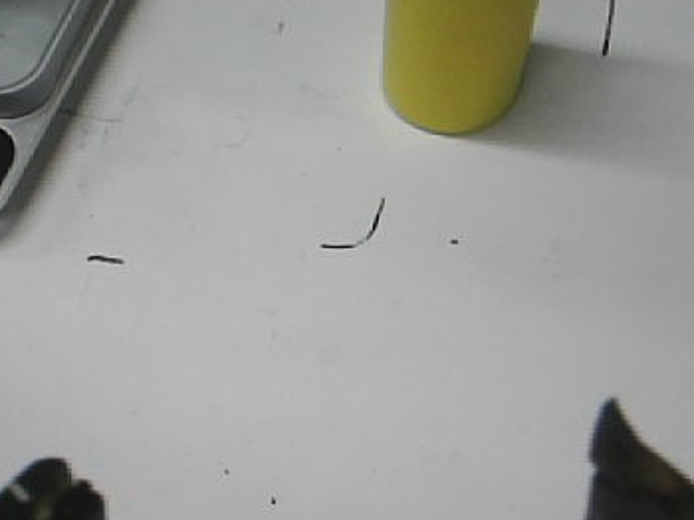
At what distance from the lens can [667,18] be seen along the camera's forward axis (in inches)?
18.78

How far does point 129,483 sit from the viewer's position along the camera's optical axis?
1.187ft

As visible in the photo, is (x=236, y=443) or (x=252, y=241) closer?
(x=236, y=443)

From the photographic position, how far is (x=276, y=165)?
0.43m

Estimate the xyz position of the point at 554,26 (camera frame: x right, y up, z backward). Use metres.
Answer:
(0.100, 0.112, -0.474)

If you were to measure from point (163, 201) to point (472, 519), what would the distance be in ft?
0.61

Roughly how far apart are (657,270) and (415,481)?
0.445ft

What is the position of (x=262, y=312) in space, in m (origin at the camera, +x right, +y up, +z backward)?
(-0.034, -0.021, -0.397)

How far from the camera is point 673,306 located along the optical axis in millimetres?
399

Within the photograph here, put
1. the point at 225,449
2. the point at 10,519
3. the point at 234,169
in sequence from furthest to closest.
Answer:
the point at 234,169 → the point at 225,449 → the point at 10,519

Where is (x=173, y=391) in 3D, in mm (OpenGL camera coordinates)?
(-68, -52, -380)

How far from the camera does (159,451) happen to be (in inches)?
14.49

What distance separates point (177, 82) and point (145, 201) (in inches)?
2.64

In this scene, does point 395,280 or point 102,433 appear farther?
point 395,280

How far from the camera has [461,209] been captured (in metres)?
0.42

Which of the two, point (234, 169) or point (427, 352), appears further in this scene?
point (234, 169)

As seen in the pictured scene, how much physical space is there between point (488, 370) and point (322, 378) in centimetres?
6.5

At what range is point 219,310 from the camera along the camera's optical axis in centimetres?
39.7

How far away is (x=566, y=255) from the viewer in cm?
41.1

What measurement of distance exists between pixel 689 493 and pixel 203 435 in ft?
0.95

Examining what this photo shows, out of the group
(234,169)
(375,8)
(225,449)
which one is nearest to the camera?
(225,449)

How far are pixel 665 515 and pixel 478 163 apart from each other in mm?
349

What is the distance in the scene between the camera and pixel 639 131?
443 mm
